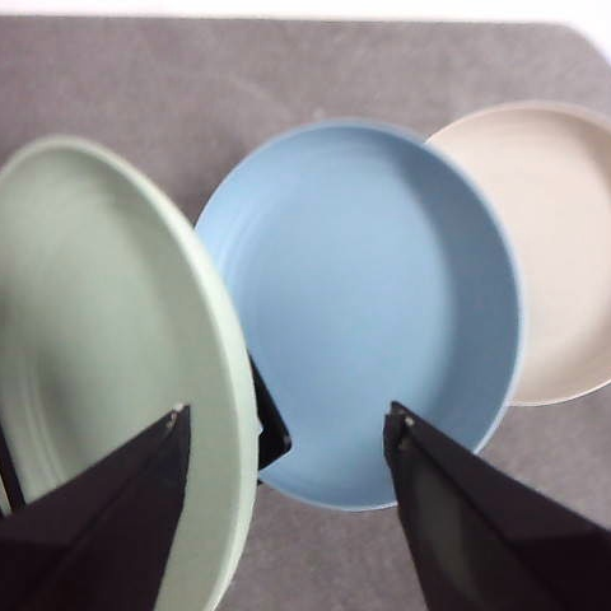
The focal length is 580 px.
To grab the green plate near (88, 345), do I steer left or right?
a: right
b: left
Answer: b
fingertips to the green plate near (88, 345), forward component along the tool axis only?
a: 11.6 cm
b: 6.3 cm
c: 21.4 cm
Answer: a
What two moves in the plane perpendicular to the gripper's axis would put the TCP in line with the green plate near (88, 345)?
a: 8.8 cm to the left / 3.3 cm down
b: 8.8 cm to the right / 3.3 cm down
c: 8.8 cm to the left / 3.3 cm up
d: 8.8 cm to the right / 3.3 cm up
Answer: a
